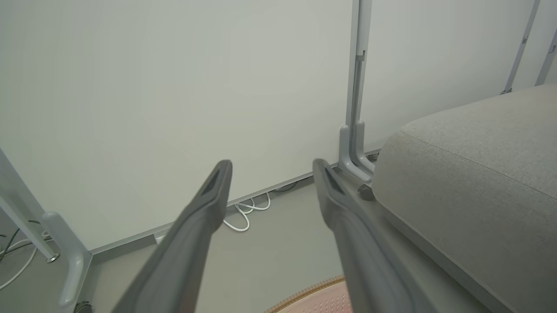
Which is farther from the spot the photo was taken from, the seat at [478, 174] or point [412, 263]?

Point [412, 263], by depth.

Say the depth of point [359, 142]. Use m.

Roughly 0.879 meters from the viewpoint.

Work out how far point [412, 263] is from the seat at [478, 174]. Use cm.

Approximately 32.0 centimeters.

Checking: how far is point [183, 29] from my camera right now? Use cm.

48.9 centimeters from the camera.

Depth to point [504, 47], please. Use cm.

101.8 centimeters from the camera.

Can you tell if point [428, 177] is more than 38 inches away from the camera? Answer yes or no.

no

